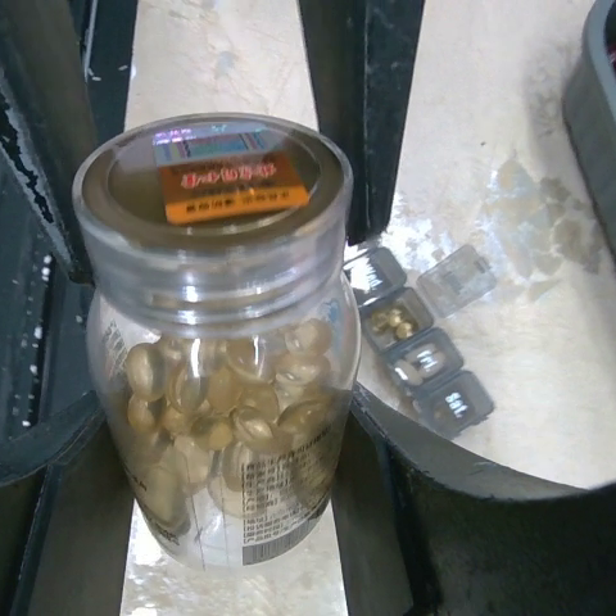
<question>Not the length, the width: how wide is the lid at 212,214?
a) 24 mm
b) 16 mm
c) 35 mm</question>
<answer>c) 35 mm</answer>
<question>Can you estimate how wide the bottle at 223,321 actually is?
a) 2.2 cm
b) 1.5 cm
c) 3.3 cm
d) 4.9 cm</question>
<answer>d) 4.9 cm</answer>
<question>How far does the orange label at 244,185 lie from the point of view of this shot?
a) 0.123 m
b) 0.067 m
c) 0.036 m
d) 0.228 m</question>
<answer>b) 0.067 m</answer>
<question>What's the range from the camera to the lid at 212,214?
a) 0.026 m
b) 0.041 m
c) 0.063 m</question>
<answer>c) 0.063 m</answer>
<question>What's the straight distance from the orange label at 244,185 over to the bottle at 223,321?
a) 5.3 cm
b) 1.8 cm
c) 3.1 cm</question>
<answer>b) 1.8 cm</answer>
